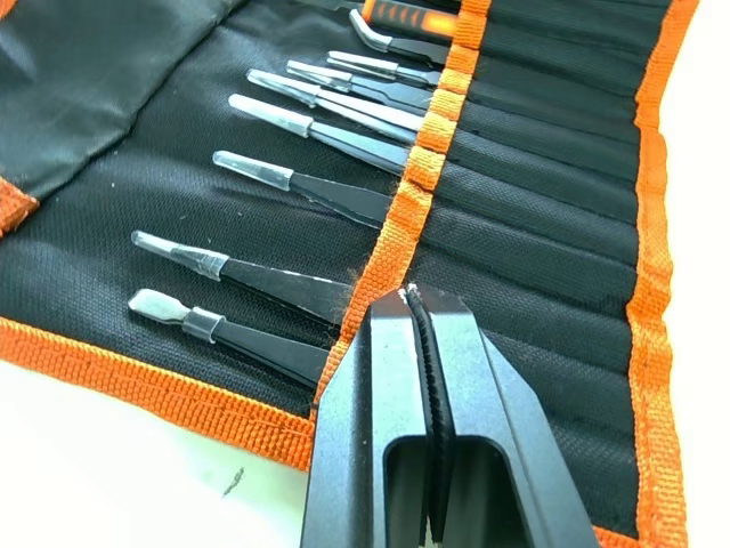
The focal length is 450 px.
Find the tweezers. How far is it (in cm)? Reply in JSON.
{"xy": [389, 156], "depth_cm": 13.0}
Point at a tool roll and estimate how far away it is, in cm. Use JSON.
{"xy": [528, 206], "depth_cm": 12.6}
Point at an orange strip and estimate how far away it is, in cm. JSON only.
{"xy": [229, 417], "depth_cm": 9.5}
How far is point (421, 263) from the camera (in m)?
0.117
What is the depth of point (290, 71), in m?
0.148
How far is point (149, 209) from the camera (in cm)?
11.8
